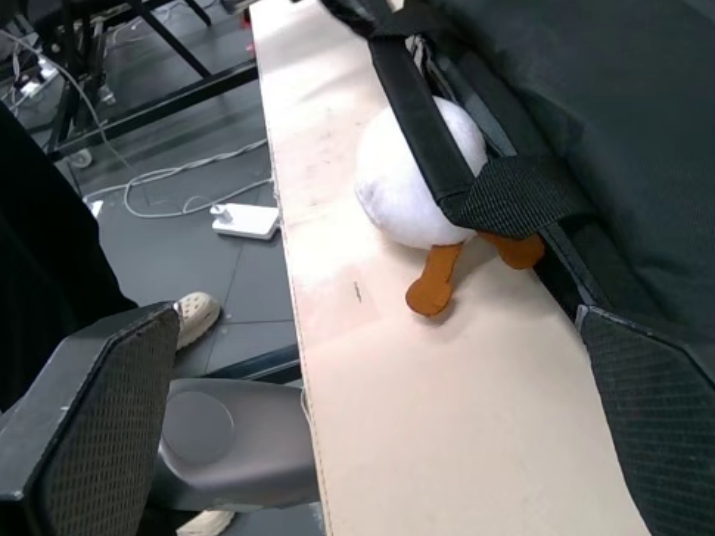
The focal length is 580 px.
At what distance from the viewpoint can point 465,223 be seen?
0.216 meters

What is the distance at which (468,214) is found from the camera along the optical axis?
21.4 cm

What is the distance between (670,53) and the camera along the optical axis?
22.3 cm

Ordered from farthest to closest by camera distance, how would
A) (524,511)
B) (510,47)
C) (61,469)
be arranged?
(510,47) > (524,511) > (61,469)

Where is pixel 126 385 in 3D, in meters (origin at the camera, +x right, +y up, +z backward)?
(-0.031, -0.016, -0.076)

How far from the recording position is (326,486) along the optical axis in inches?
8.11

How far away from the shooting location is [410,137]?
23.9 cm

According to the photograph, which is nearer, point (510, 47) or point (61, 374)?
point (61, 374)

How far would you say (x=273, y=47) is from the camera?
0.430 metres

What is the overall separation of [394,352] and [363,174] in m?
0.079

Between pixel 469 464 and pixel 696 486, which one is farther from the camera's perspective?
pixel 469 464

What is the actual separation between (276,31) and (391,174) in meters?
0.259

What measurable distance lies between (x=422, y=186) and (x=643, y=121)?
0.082 m

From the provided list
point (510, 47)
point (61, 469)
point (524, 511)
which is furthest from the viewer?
point (510, 47)

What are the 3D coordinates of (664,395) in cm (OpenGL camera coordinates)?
(4.1, -1.7, -8.0)

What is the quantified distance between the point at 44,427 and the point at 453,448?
0.543 ft

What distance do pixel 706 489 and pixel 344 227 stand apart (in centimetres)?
22.8

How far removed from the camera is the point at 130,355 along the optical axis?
0.078 m

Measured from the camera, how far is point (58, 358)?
0.236 ft

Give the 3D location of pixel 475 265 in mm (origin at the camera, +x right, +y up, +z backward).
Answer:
(50, 1, -253)

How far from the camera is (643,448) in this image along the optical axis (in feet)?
0.281

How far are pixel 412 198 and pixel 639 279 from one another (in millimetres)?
95

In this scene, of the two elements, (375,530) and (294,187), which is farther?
(294,187)
